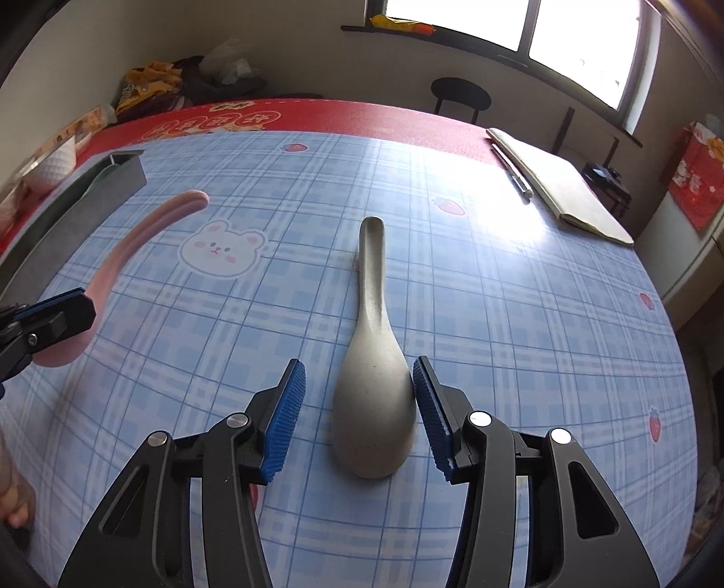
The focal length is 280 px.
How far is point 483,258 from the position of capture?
188 millimetres

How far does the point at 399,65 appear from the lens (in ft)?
2.698

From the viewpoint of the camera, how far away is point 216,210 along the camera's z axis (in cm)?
19.8

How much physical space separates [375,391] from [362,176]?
0.672 ft

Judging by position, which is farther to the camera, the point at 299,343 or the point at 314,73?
the point at 314,73

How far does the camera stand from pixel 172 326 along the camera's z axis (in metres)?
0.134

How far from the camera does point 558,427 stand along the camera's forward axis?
115 mm

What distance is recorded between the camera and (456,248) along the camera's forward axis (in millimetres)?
191

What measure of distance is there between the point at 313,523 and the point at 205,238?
0.188m

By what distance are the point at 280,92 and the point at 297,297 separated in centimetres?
125.8

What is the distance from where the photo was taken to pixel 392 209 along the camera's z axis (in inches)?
8.37

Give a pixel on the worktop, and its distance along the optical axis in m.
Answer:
(498,317), 0.157 m

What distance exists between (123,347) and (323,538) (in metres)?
0.148

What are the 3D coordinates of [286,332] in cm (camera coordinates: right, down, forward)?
(-3.6, 1.6, 14.0)

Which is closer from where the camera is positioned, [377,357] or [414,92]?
[377,357]

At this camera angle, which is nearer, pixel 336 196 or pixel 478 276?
pixel 478 276

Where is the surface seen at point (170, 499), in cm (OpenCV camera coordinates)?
(-4.7, 5.0, 4.5)

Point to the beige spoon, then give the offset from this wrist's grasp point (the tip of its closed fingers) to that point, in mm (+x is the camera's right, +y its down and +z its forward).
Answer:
(373, 362), offset (6, -11, -17)

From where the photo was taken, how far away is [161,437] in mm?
60
